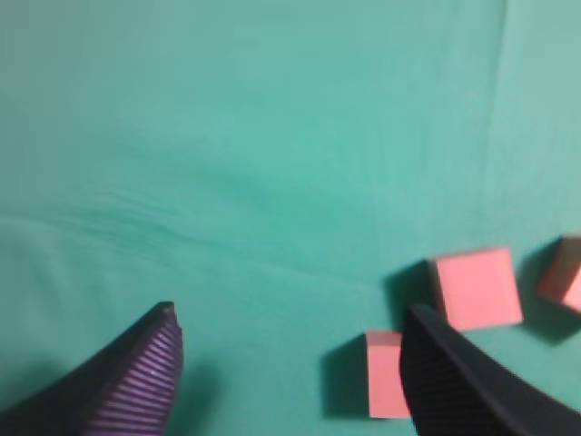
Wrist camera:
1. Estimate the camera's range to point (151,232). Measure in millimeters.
253 mm
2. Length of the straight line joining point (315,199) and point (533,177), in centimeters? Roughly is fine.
11 cm
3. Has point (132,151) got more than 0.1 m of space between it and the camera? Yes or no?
yes
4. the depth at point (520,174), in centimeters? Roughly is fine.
22 cm
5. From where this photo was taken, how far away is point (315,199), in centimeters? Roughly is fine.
24 cm
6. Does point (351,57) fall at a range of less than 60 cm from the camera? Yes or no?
yes
